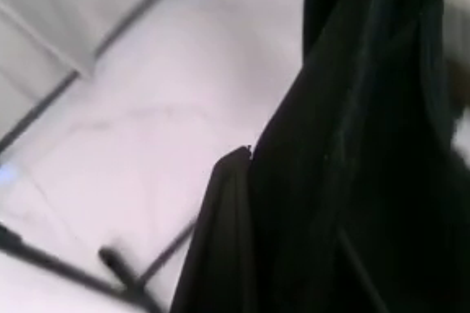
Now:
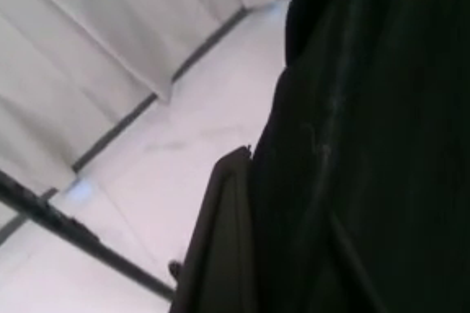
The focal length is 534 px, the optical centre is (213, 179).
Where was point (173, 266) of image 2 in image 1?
[104, 253]
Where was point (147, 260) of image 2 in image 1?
[76, 247]
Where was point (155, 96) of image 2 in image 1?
[77, 74]
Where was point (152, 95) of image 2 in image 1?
[74, 73]
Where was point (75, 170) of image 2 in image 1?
out of view
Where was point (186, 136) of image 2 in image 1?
[112, 116]
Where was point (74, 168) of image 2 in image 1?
out of view
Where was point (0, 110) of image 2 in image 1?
out of view
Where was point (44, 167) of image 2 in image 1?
out of view
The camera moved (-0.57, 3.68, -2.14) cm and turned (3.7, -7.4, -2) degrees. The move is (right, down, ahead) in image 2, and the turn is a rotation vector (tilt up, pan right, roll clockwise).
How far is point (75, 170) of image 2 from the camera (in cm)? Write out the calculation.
In image 1: out of view, so can't triangulate
Depth by eye: about 160.4 cm
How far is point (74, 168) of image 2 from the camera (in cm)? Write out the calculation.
In image 1: out of view, so can't triangulate
Depth by eye: about 159.9 cm
